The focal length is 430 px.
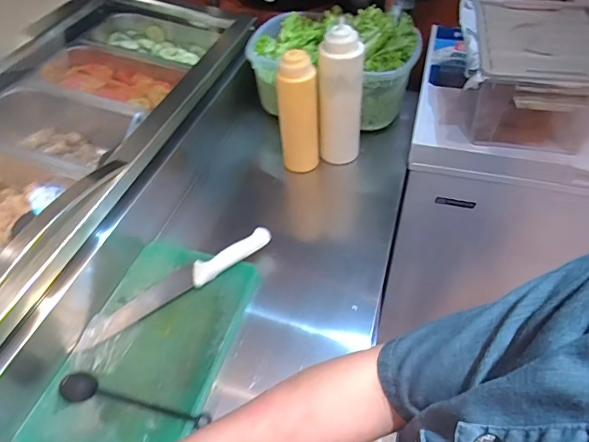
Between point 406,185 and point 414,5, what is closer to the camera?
point 406,185

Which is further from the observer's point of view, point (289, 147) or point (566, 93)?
point (289, 147)

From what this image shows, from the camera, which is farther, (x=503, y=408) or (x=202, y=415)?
(x=202, y=415)

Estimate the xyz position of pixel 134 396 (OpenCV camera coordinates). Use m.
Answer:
(-0.200, 0.220, 0.542)

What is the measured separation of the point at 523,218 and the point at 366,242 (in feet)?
1.447

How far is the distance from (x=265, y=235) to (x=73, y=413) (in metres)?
0.347

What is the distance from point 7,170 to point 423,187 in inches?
30.82

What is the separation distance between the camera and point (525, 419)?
208mm

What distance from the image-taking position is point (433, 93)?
93.0 centimetres

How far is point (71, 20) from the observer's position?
1085mm

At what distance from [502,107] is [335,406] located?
2.018 ft

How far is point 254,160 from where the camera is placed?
3.471 feet

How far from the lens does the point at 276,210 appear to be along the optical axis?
117.6 cm

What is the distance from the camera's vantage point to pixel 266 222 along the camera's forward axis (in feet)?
3.961

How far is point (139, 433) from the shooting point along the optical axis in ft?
1.692

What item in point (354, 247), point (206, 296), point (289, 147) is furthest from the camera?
point (354, 247)

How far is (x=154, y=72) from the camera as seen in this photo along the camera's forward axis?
3.109ft

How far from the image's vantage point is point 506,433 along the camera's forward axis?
0.212 metres

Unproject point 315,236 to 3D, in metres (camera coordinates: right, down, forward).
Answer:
(0.061, 0.044, 1.231)

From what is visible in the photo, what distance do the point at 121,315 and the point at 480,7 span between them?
874mm

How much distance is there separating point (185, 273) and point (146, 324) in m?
0.095

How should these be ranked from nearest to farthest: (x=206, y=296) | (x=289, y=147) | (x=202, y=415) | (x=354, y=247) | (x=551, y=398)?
(x=551, y=398)
(x=202, y=415)
(x=206, y=296)
(x=289, y=147)
(x=354, y=247)

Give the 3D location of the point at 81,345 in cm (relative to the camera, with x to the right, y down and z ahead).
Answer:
(-28.7, 16.7, 58.2)
